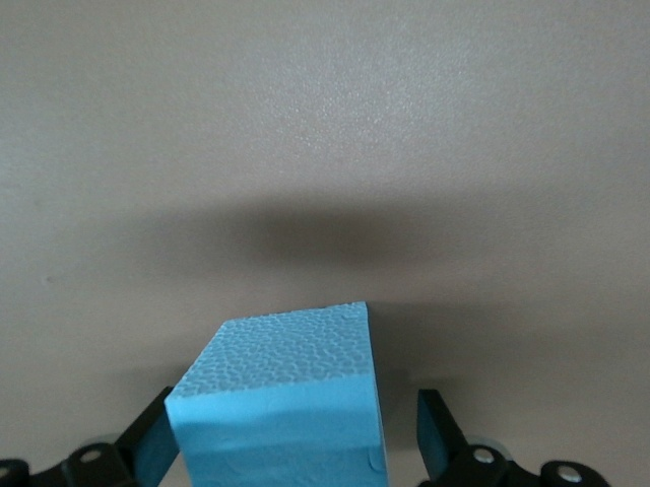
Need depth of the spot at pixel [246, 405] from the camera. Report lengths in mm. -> about 111 mm
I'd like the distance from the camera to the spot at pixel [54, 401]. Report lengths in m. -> about 0.175 m
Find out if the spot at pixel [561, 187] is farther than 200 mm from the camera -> no
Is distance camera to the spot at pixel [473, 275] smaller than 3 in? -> no
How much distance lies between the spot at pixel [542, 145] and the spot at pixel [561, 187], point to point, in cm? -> about 1.7 cm
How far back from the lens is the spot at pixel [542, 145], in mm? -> about 141 mm
